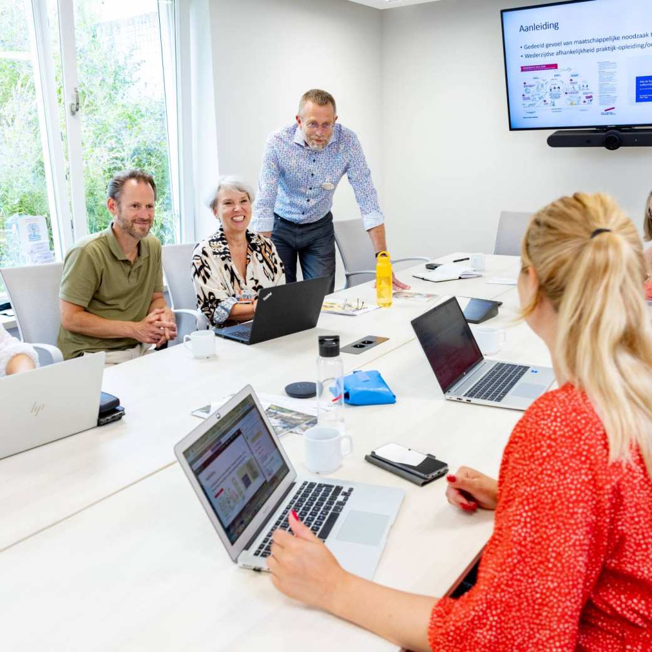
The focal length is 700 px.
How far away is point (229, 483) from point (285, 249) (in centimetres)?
307

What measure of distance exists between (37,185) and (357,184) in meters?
1.75

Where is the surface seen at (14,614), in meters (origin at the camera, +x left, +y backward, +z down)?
(0.49, -1.09, 0.45)

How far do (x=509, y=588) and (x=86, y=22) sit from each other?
12.6 ft

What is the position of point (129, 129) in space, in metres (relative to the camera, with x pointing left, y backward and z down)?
(1.17, -4.16, -1.17)

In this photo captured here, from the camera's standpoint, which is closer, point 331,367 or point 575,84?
point 331,367

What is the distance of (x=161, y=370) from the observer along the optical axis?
2250 millimetres

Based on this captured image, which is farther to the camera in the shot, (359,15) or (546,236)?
(359,15)

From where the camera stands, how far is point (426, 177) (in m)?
5.84

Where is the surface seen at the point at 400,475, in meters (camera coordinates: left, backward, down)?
(-0.16, -1.51, 0.32)

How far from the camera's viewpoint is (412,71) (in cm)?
570

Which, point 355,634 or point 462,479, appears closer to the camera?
point 355,634

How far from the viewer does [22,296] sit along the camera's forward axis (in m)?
2.78

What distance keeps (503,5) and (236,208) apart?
333cm

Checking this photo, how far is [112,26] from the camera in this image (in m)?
3.94

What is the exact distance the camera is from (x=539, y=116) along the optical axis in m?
4.99

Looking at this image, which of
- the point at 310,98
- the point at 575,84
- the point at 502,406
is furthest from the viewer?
the point at 575,84

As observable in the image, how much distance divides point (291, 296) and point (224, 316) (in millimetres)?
444

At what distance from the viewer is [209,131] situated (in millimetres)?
4480

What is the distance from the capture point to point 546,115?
195 inches

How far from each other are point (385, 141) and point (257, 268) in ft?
10.7

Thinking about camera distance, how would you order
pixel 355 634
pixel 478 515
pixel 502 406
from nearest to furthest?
pixel 355 634
pixel 478 515
pixel 502 406

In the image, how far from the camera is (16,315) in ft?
9.06
